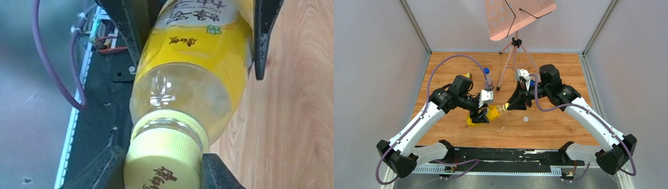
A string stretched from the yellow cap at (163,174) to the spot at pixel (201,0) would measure 12.3 cm.
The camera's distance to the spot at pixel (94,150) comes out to 50.2 cm.
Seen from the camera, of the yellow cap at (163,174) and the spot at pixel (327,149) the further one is the spot at pixel (327,149).
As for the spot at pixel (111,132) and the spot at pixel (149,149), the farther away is the spot at pixel (111,132).
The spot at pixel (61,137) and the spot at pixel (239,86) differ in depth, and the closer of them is the spot at pixel (239,86).
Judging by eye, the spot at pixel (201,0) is 22.9 cm from the camera.
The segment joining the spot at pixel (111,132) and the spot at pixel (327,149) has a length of 25.7 cm.
